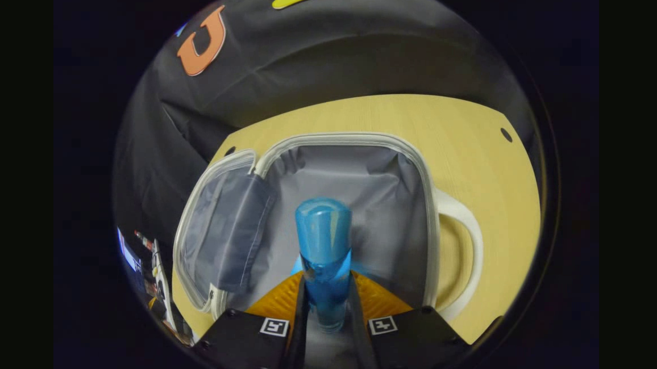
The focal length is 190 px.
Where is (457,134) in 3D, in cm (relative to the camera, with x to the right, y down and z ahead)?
(24.6, -11.1, 26.5)

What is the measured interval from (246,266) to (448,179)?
1.004 ft

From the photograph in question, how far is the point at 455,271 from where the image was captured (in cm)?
14.7

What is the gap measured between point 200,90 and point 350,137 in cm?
75.6

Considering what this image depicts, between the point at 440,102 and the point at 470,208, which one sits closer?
the point at 470,208

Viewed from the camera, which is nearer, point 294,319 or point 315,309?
point 294,319

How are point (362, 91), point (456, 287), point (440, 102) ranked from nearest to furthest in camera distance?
point (456, 287) < point (440, 102) < point (362, 91)

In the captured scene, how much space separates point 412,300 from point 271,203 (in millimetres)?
216

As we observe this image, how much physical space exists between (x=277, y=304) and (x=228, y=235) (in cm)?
12.9

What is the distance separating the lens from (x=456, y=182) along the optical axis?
0.711 ft

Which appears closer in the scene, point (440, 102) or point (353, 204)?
point (353, 204)

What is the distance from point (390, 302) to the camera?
83mm

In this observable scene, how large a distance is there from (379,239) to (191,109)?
97.3 centimetres

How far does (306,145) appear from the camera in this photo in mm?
245

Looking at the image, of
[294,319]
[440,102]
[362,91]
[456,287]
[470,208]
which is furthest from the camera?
[362,91]

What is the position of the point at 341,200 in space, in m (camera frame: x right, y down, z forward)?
(0.017, 0.025, 0.239)

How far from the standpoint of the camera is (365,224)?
0.689 feet

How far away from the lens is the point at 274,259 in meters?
0.208

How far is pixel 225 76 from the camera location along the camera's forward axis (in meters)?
0.446

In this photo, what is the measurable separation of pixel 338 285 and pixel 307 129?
0.394 metres

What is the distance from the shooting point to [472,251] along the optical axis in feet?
0.497

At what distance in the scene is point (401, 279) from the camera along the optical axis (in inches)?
5.79

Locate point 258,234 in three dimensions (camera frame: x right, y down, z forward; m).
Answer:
(-0.088, 0.071, 0.205)
